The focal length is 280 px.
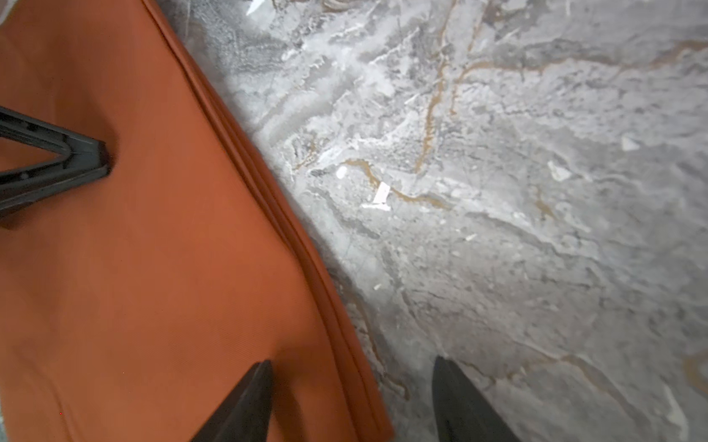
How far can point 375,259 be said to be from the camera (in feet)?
0.369

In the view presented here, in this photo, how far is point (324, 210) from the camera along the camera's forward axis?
0.123 meters

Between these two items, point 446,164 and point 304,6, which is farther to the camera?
point 304,6

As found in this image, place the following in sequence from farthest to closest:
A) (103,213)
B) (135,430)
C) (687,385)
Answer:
1. (103,213)
2. (135,430)
3. (687,385)

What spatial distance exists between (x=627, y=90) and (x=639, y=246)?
45mm

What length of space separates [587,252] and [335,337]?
0.290 feet

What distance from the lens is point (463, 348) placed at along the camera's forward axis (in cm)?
9.8

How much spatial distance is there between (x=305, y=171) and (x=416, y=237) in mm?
57

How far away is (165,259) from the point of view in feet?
0.434

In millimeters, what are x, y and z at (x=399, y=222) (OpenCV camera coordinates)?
(18, 0, 110)

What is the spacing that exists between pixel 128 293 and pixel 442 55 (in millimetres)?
171

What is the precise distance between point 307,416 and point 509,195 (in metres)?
0.103

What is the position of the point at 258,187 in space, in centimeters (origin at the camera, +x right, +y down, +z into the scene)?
(-4.2, -1.4, 12.6)

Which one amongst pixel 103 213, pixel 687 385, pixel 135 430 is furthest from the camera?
pixel 103 213

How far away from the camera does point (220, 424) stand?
71 millimetres

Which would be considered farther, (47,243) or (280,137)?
(47,243)

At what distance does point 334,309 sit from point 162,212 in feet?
0.310

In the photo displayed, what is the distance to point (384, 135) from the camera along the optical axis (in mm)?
116

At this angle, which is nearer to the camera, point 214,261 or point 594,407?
point 594,407

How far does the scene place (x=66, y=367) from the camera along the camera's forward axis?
0.143 m

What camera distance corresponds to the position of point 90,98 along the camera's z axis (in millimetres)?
164

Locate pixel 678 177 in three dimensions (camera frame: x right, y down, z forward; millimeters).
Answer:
(94, -12, 81)

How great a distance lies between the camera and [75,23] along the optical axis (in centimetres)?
17.6
